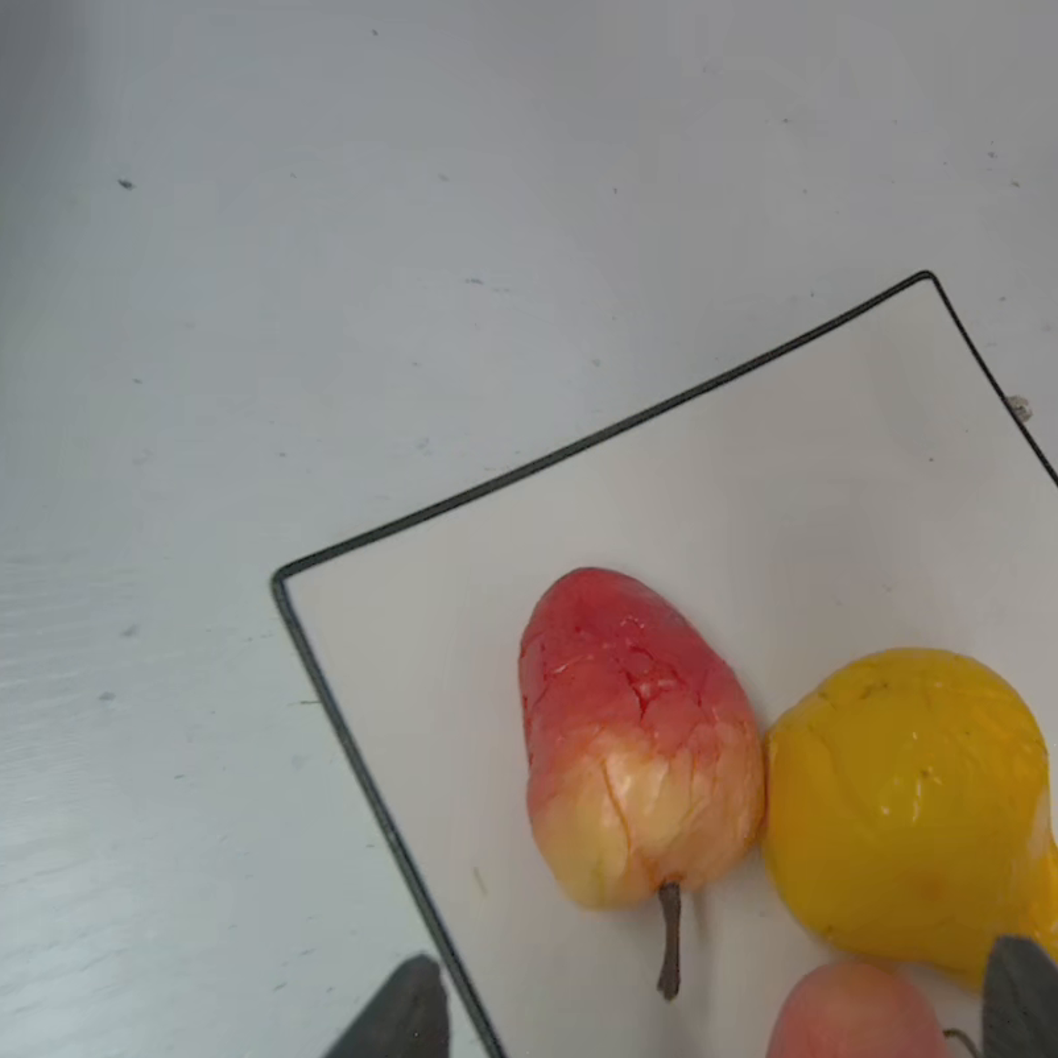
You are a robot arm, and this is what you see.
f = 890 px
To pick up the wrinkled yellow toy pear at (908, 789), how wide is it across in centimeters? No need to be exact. 6 cm.
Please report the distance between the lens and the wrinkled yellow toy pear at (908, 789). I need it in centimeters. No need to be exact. 19 cm.
